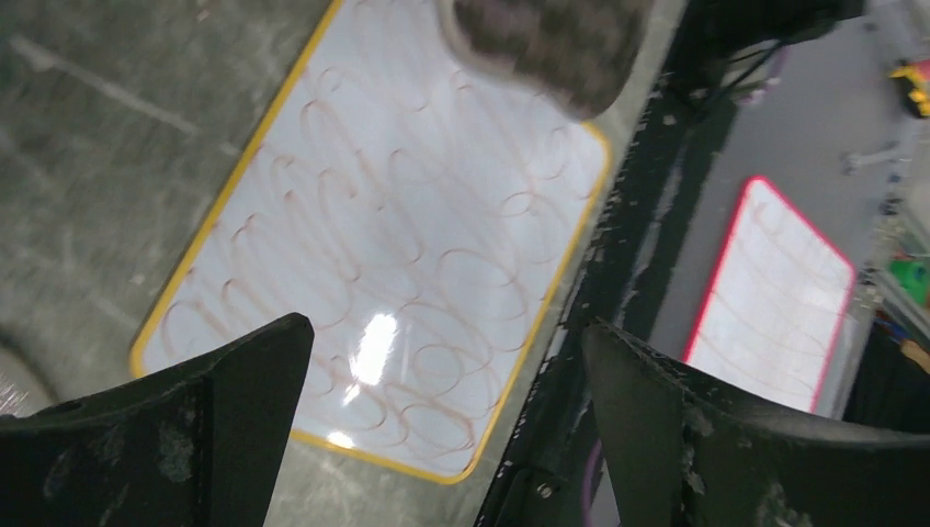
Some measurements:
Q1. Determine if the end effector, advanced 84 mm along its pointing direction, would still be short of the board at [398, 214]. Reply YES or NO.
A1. YES

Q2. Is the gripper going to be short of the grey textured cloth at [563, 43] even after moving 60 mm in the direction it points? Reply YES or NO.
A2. YES

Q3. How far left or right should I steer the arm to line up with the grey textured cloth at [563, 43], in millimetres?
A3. 48 mm right

